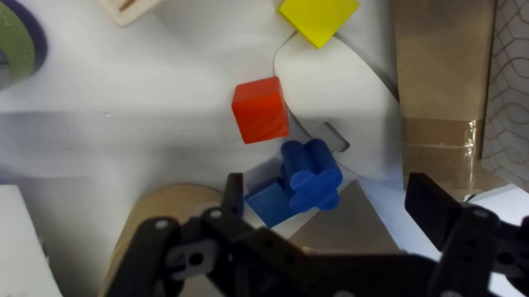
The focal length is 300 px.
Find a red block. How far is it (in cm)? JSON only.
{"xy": [263, 116], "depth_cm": 17.7}
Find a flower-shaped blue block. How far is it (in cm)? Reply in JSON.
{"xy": [316, 191], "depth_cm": 19.4}
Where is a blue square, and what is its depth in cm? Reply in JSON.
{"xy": [270, 205], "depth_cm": 22.7}
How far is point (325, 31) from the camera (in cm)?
16.9
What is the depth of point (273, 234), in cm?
9.6
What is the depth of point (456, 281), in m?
0.074
